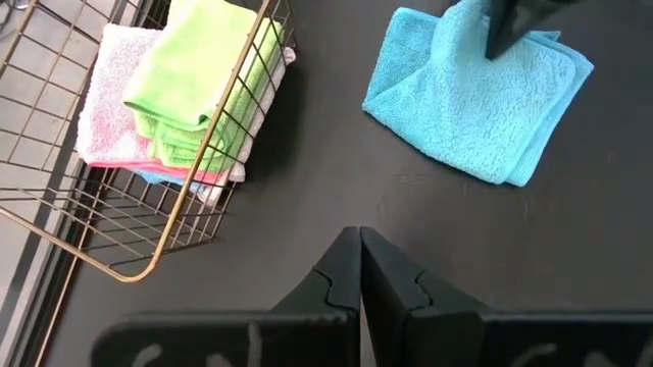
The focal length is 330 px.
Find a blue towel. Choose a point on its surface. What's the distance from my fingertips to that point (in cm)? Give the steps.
Where the fingertips would meet: pixel (359, 244), depth ~ 11.0 cm
Blue towel: pixel (472, 107), depth ~ 31.2 cm
Ahead = object depth - fingertip depth = 31.2 - 11.0 = 20.2 cm
Right of the fingertips ~ 12.6 cm
Down from the fingertips ~ -9.5 cm
Straight-line distance = sqrt(ahead**2 + right**2 + down**2) = sqrt(20.2**2 + 12.6**2 + (-9.5)**2) = 25.6 cm
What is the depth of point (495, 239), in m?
0.30
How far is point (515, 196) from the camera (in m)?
0.30
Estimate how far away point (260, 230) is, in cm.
34.5
